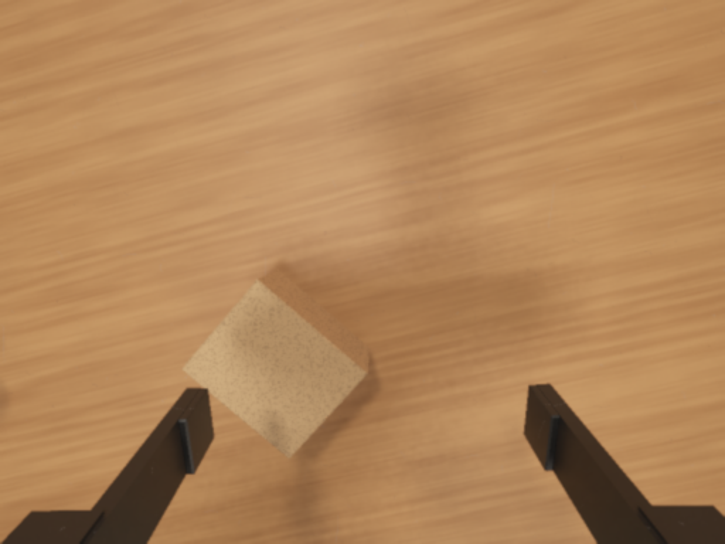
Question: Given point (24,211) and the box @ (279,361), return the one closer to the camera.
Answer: box @ (279,361)

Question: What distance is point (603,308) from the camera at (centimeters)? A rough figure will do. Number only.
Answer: 22

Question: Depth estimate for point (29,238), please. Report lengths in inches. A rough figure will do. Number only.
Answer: 9

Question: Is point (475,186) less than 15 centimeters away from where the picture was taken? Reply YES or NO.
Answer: NO

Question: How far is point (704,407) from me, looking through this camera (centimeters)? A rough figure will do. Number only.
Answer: 22

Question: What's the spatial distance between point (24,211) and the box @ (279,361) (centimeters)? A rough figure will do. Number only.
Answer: 17

